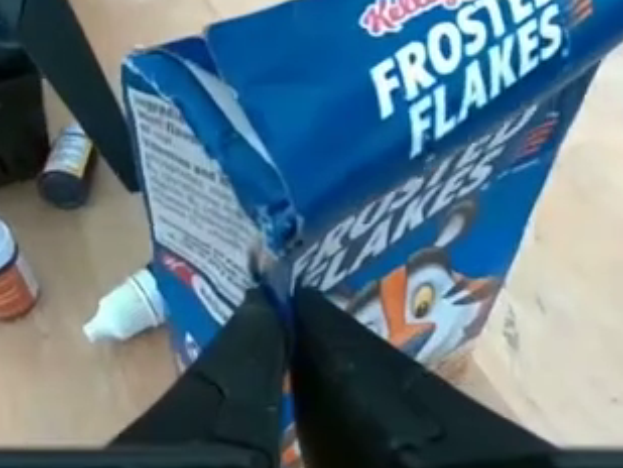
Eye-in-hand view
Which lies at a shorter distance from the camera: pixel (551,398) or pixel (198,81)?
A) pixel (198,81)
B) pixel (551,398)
A
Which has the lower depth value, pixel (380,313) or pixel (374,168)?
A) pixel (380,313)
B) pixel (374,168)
B
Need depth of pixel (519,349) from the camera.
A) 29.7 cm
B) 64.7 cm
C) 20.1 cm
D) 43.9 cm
C
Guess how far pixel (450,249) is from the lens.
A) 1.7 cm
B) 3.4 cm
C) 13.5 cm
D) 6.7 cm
C
